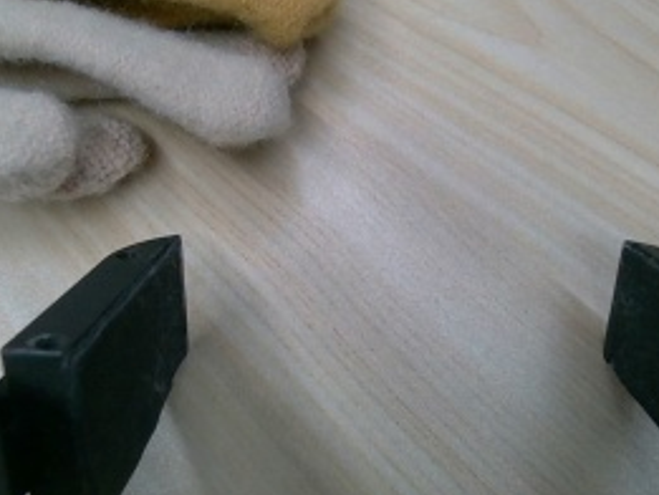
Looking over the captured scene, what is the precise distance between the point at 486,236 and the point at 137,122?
8.2cm

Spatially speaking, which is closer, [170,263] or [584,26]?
[170,263]

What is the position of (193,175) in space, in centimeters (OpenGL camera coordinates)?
(-3.0, 1.6, -12.0)

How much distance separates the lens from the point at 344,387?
100 millimetres

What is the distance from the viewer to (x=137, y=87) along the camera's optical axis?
0.105 m

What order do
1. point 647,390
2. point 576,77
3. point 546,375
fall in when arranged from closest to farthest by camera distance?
point 647,390
point 546,375
point 576,77

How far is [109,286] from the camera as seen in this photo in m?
0.070

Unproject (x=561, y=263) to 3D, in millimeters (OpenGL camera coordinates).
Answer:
(47, -3, -109)

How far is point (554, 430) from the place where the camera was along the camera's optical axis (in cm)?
9.6

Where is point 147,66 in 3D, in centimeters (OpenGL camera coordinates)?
(-3.4, 3.4, -10.4)

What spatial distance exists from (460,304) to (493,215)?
0.021 meters

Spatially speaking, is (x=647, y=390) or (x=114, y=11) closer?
(x=647, y=390)

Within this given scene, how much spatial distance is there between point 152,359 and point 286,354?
0.032 meters

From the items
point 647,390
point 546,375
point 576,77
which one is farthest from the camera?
point 576,77

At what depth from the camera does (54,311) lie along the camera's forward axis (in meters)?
0.065

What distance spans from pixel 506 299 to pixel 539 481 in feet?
0.106

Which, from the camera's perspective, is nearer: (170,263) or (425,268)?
(170,263)

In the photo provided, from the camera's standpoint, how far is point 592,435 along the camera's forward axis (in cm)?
9.6

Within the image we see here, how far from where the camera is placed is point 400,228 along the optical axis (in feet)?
0.373

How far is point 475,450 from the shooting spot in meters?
0.095

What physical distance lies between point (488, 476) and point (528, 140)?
0.072 metres

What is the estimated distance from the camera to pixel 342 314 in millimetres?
106

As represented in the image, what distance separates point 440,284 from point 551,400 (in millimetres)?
29
